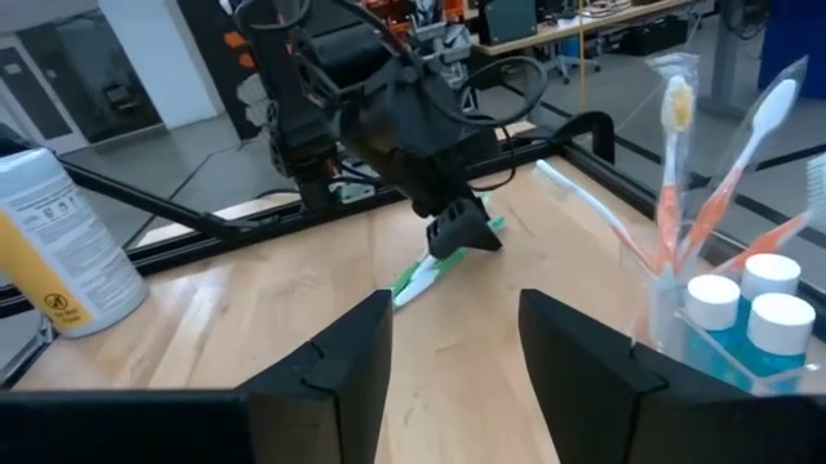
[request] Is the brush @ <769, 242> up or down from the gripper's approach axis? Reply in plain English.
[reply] You'd move down.
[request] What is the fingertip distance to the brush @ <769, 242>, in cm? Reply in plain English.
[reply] 22.0 centimetres, roughly.
